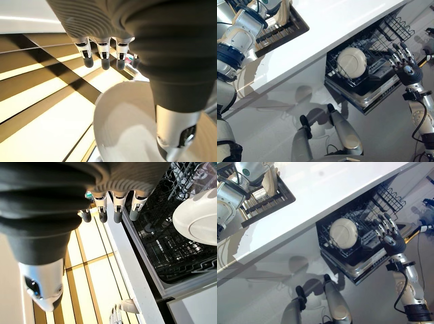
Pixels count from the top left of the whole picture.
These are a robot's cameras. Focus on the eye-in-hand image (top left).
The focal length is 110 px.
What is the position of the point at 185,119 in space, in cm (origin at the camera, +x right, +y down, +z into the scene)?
(4.4, 1.9, 6.3)

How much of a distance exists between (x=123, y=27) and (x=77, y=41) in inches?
2.61

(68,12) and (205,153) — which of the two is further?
(205,153)

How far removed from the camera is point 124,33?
0.09 m

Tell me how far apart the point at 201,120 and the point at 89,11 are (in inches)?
6.24

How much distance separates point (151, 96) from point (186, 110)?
0.411 feet

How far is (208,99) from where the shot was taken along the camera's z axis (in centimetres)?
6.0

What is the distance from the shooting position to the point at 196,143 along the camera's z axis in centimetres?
12.8

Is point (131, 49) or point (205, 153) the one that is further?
point (205, 153)

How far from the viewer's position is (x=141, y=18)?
0.159 ft

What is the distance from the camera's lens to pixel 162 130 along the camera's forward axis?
0.08 meters

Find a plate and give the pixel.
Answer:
(125, 124)

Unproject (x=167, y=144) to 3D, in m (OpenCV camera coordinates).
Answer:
(0.041, 0.042, 0.078)

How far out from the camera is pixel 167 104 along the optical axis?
64mm

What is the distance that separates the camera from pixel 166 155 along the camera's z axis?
0.08 metres

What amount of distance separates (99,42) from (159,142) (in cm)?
13.0

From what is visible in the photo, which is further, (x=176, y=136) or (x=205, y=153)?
(x=205, y=153)

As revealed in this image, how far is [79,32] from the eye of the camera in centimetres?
8.7
